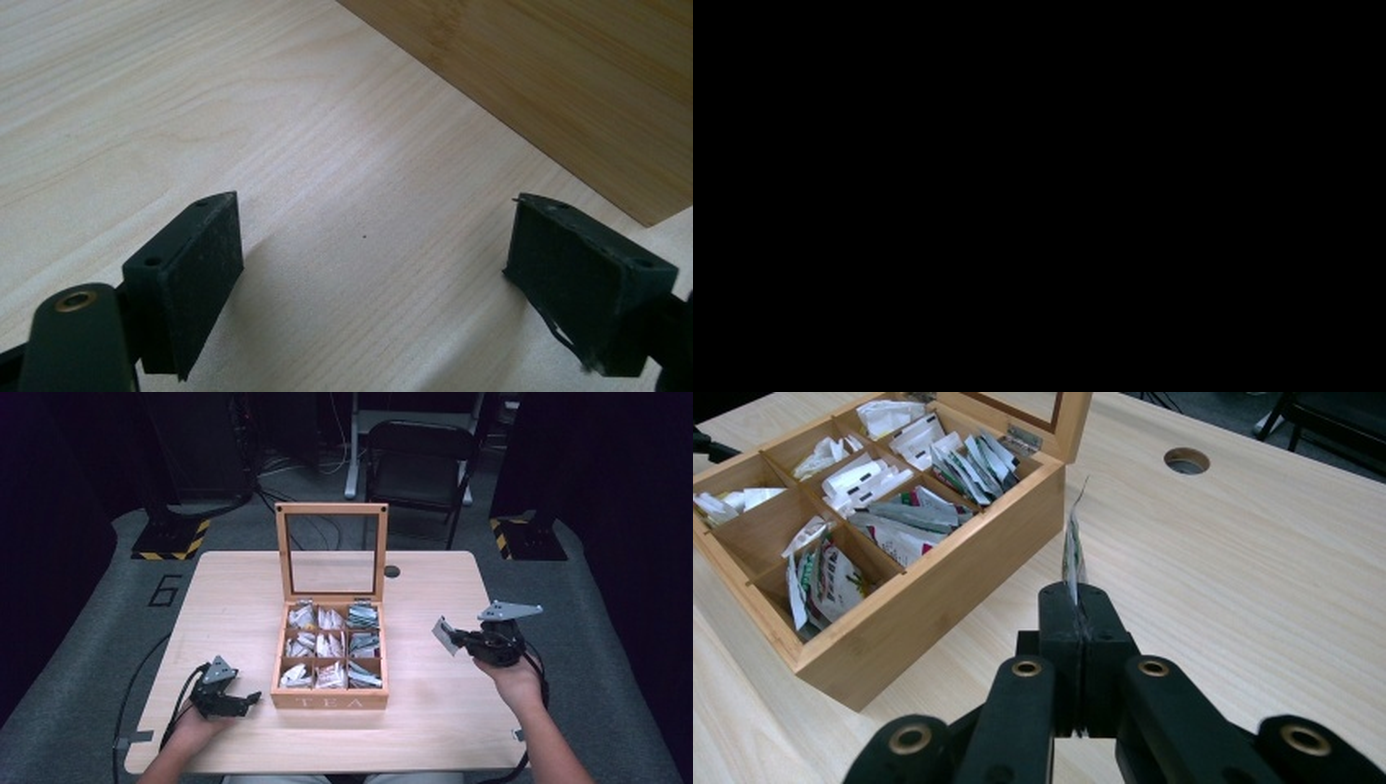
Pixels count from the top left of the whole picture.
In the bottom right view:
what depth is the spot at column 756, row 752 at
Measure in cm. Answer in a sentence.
The spot at column 756, row 752 is at a depth of 23.5cm.
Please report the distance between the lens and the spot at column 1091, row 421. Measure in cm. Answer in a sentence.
The spot at column 1091, row 421 is at a depth of 45.2cm.
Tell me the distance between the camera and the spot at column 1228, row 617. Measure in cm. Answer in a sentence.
The camera is separated from the spot at column 1228, row 617 by 28.2cm.
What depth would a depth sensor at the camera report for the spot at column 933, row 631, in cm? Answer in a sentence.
The estimated depth of the spot at column 933, row 631 from the camera is 26.6cm.
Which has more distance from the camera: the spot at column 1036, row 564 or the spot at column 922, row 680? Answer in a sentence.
Comparing the spot at column 1036, row 564 and the spot at column 922, row 680, the more distant object is the spot at column 1036, row 564.
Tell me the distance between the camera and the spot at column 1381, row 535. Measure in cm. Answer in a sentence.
Measured from the camera, the spot at column 1381, row 535 is 32.6cm away.
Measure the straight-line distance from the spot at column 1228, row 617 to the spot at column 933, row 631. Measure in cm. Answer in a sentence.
distance from the spot at column 1228, row 617 to the spot at column 933, row 631 is roughly 23.0cm
